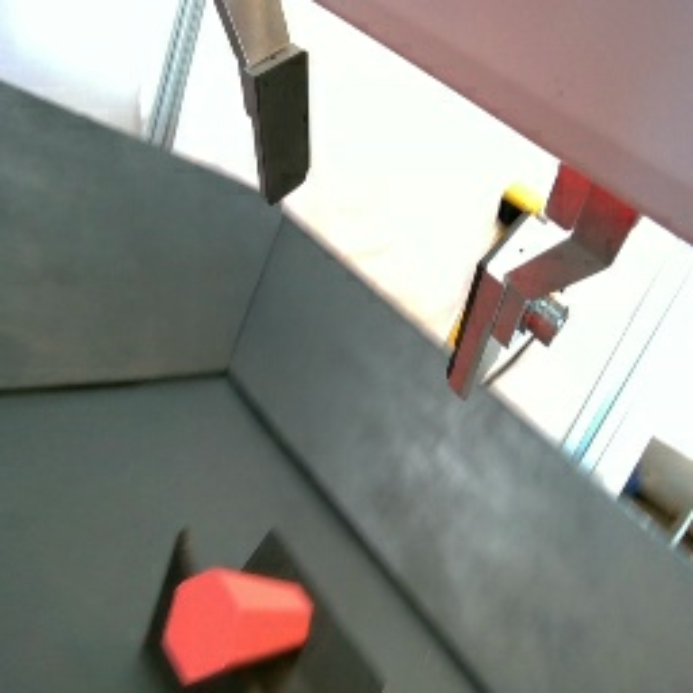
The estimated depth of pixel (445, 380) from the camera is 50.8 centimeters.
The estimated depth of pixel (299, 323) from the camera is 56.3 centimeters.
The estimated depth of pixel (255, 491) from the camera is 42.1 centimeters.
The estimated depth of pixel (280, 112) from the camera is 14.4 centimeters.
